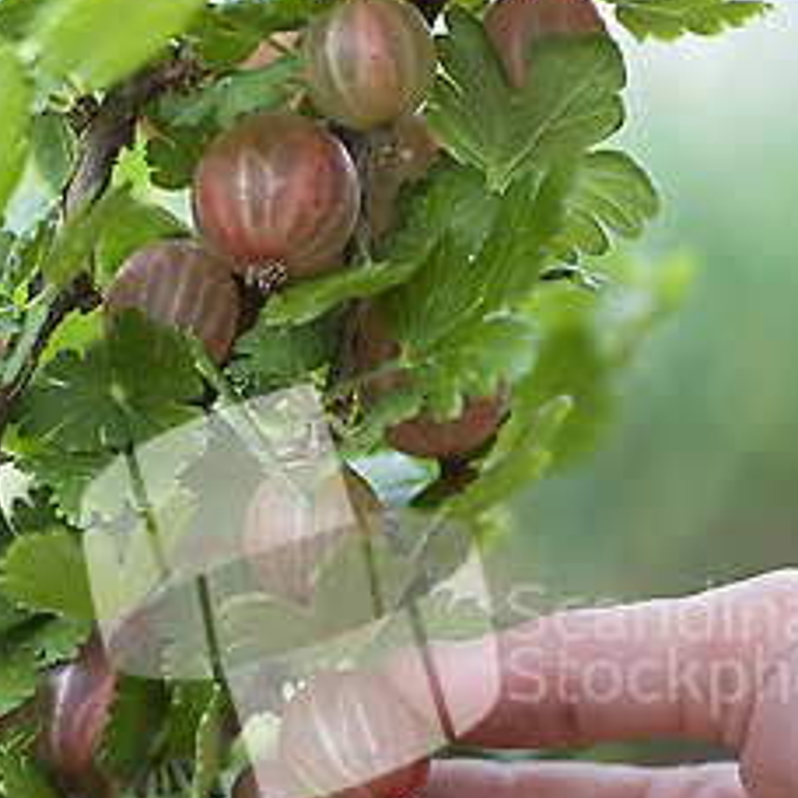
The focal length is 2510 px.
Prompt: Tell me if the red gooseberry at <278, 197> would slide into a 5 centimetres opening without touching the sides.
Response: yes

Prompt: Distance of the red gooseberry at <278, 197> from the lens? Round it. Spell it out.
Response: thirty-two centimetres

